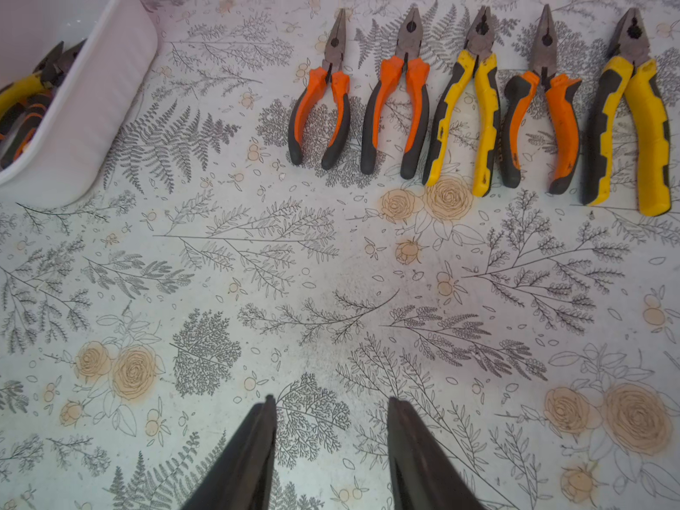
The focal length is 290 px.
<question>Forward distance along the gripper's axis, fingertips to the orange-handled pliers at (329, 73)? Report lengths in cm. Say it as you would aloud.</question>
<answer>Twenty-six centimetres</answer>
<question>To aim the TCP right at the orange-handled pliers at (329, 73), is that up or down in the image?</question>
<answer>Up</answer>
